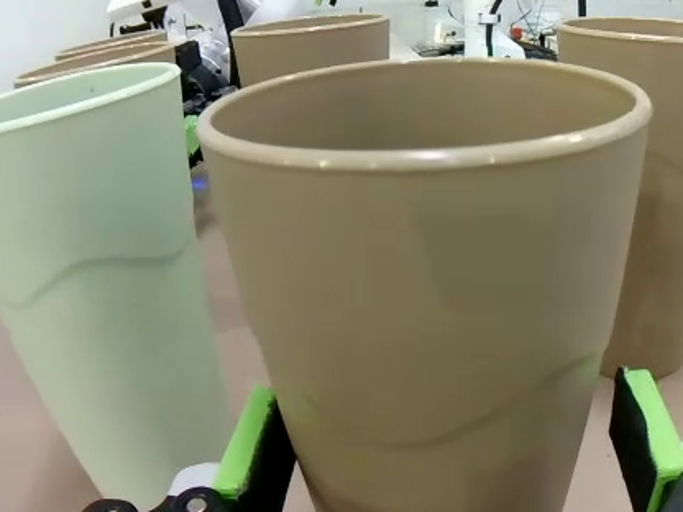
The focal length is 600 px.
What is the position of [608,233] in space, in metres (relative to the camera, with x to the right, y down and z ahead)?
(0.039, -0.003, 0.081)

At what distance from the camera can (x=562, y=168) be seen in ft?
0.223

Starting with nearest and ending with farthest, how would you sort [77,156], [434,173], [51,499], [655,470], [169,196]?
1. [434,173]
2. [655,470]
3. [77,156]
4. [169,196]
5. [51,499]

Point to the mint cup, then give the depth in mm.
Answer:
(76, 271), 159 mm

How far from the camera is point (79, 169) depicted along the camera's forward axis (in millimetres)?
146

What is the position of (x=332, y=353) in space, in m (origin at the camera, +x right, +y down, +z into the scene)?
(-0.001, 0.015, 0.089)

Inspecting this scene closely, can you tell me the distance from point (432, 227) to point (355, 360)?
27mm

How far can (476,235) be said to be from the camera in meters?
0.070

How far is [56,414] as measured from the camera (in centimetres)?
19.4

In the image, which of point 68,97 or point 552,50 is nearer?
point 68,97

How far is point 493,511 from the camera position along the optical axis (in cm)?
10.8

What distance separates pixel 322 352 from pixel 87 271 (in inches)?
3.92

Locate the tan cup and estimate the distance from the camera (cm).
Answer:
(429,304), 7.7 cm

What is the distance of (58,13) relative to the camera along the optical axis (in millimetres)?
2238

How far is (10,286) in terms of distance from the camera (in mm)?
159

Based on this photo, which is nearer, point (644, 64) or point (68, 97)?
point (644, 64)

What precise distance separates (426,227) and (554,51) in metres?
2.351

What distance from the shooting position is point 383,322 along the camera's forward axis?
81 millimetres
